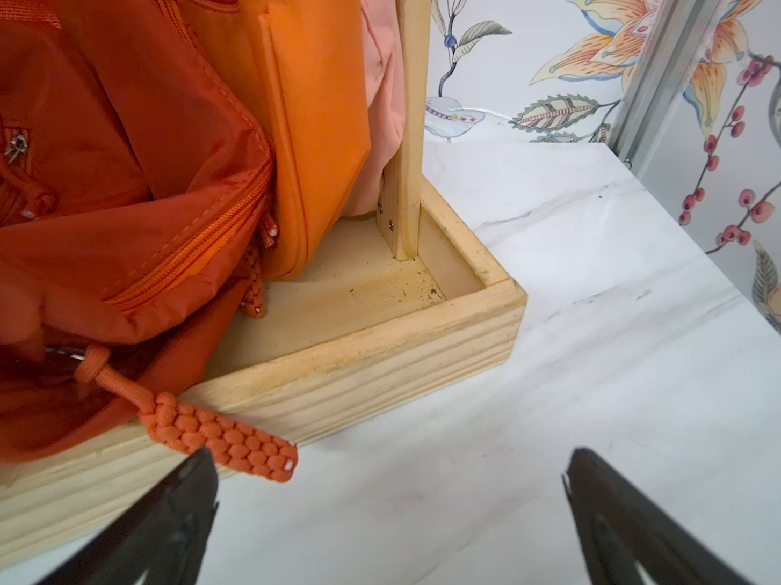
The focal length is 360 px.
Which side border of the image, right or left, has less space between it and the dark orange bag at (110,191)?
left
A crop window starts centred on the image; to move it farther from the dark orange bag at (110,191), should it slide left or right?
right
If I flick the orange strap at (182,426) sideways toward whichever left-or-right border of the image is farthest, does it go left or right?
right
